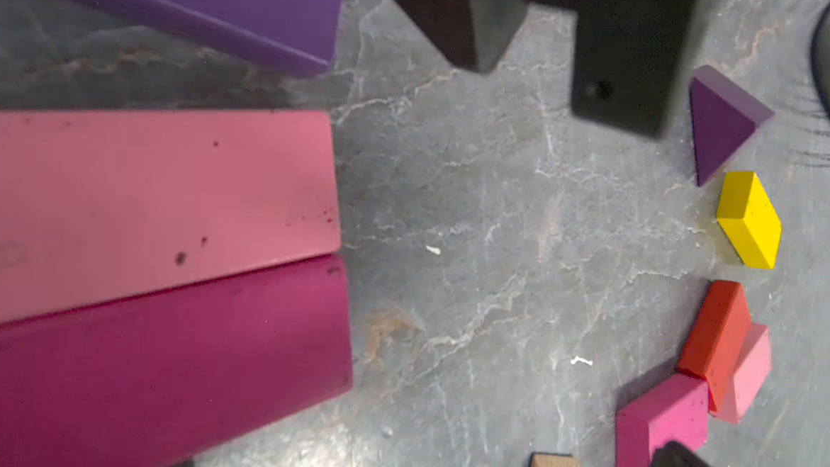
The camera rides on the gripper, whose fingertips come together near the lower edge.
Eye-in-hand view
**Check whether the yellow brick at (745, 214) lies right of the TCP. Answer yes or no.**
Yes.

**How far ahead, along the approach direction, is the yellow brick at (745, 214) from the gripper fingers?**
16.8 centimetres.

